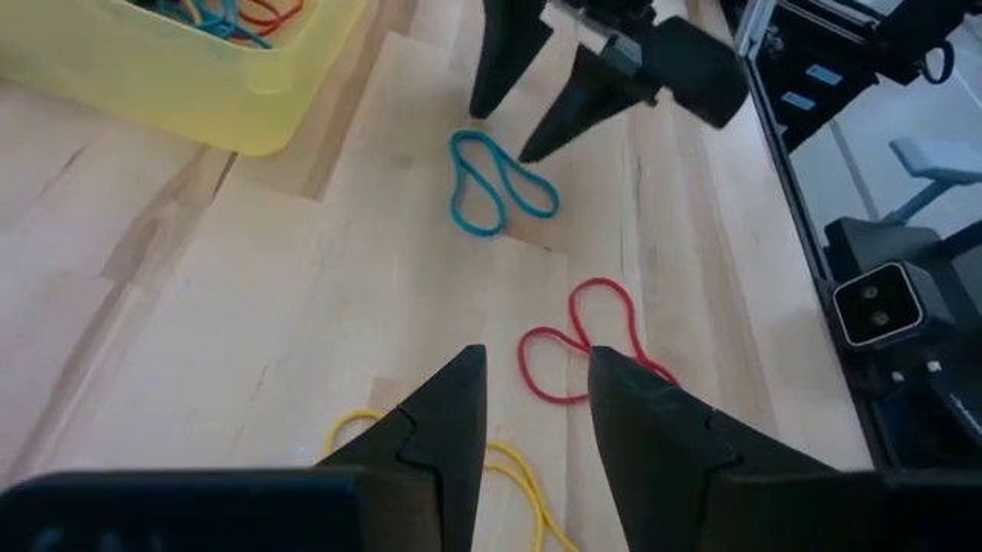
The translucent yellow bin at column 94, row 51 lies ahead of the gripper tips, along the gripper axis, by 11.7 centimetres.
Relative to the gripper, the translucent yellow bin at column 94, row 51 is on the left.
